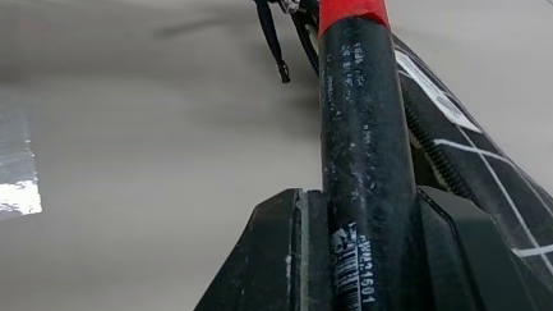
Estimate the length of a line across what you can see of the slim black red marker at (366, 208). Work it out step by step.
Real span ≈ 1.4 cm
Endpoints: (329, 212), (416, 205)
Span in pixels = √((416 - 329)² + (212 - 205)²) = 87 px
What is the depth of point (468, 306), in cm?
6.1
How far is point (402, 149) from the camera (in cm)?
9.2
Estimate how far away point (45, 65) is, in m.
0.27
